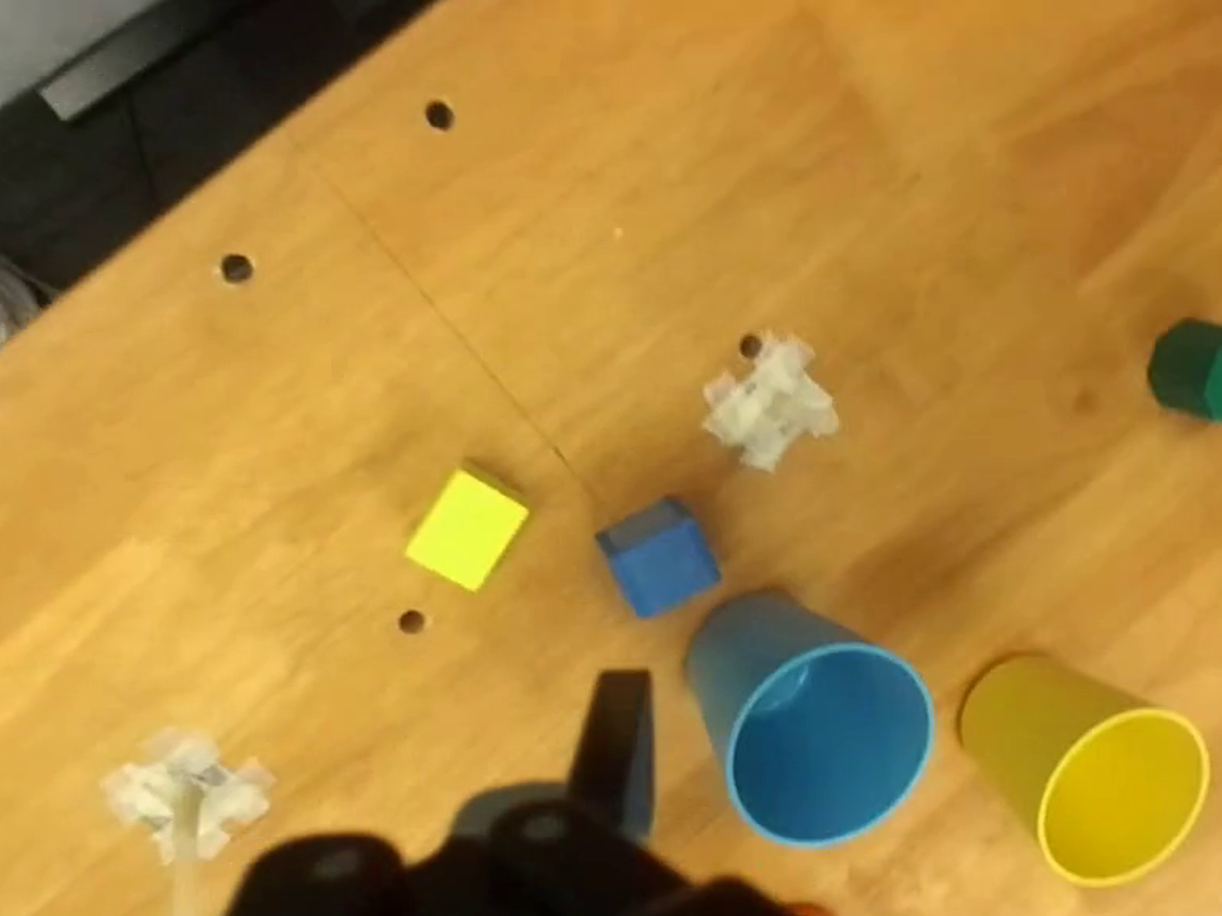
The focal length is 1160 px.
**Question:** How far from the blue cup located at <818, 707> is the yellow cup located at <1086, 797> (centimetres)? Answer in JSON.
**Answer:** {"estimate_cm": 12.8}

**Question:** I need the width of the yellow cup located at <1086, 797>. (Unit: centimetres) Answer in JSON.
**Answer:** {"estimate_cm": 9.8}

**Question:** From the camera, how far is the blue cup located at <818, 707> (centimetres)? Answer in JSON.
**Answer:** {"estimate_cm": 46.8}

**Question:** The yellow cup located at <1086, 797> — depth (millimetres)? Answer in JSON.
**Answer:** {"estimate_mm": 498}

